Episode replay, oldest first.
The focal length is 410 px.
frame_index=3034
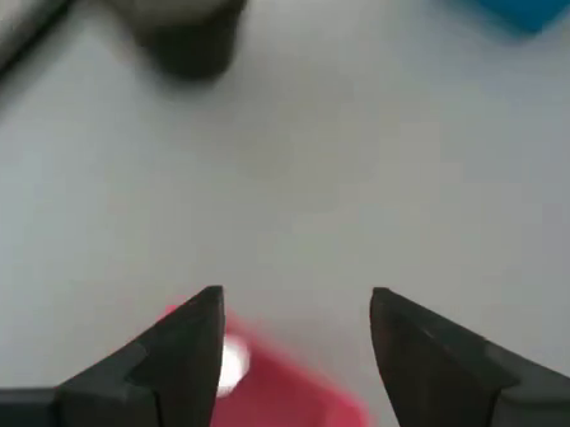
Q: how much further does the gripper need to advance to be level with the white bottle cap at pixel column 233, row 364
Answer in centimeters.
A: Approximately 7.8 cm.
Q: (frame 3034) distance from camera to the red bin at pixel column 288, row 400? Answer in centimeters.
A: Approximately 26.6 cm.
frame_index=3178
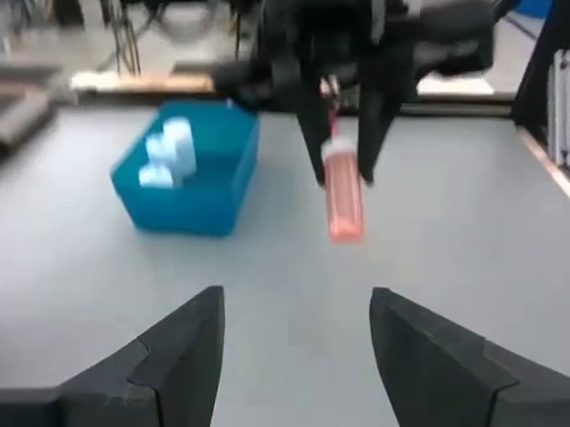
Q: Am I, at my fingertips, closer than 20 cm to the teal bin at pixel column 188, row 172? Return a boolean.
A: False
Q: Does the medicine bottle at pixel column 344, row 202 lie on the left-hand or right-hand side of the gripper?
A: Right.
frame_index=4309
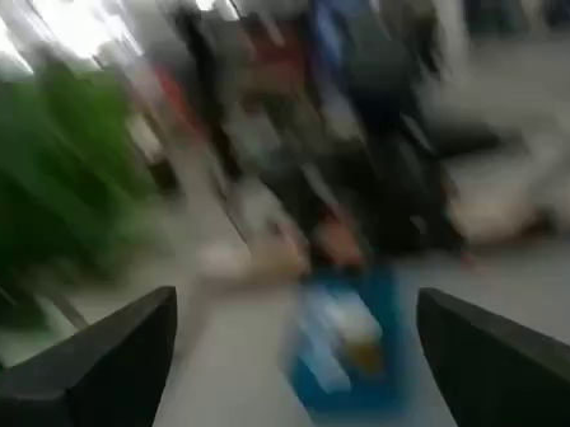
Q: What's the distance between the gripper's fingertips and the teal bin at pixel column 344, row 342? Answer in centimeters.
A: Approximately 41.3 cm.
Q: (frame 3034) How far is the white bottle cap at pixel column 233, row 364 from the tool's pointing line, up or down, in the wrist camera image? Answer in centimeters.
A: 8.0 cm down.
